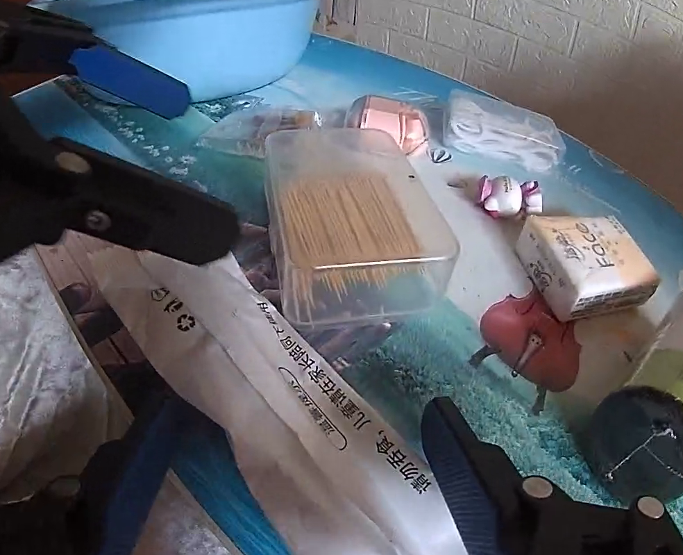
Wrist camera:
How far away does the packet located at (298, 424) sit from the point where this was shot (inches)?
approx. 4.3 inches
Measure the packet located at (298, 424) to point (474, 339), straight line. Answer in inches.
approx. 3.1 inches
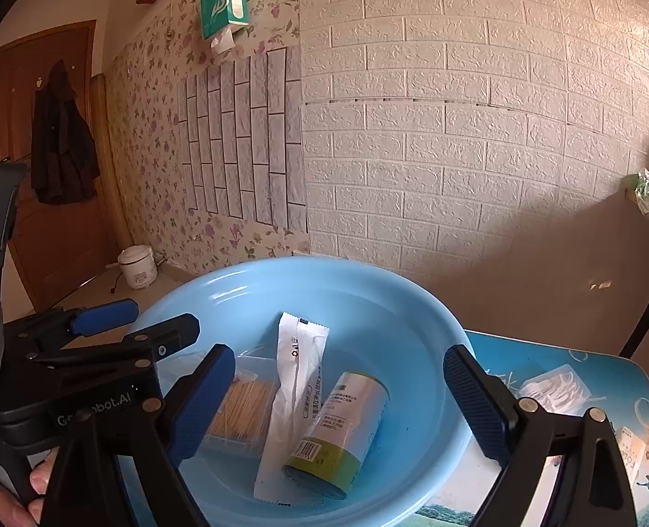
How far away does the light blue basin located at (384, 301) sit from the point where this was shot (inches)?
approx. 9.6 inches
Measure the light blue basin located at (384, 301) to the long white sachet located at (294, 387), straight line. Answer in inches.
approx. 4.3 inches
